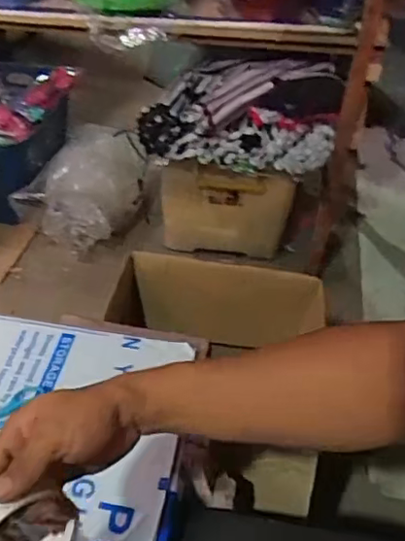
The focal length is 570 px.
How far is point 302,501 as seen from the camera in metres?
0.791

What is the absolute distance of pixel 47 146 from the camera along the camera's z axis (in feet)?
5.589

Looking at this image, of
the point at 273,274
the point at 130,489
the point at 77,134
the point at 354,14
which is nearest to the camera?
the point at 130,489

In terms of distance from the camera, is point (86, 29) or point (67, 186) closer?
point (86, 29)

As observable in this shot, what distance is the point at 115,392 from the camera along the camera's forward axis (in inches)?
15.66

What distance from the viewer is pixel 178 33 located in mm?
1168

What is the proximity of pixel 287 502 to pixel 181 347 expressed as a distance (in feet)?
0.838

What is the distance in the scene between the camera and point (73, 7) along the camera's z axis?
3.960 ft

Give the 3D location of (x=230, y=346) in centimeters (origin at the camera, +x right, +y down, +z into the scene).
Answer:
(5.1, 14.2, 110.2)

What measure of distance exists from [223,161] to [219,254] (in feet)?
1.072

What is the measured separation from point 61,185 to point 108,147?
0.543 ft

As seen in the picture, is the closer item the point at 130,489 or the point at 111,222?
the point at 130,489

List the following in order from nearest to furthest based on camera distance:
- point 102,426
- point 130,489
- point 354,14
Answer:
point 102,426 < point 130,489 < point 354,14

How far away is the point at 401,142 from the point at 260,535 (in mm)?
1777

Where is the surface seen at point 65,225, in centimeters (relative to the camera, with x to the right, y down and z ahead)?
(-37.3, -12.2, 153.5)

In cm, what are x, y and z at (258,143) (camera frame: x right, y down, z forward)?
(12.5, -28.7, 129.4)

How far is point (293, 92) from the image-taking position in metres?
1.261

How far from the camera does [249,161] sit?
4.378 feet

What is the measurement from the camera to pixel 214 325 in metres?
1.090

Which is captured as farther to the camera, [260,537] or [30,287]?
[30,287]

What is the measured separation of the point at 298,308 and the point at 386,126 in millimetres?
1280

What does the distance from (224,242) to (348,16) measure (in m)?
0.686

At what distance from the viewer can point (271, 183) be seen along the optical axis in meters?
1.434
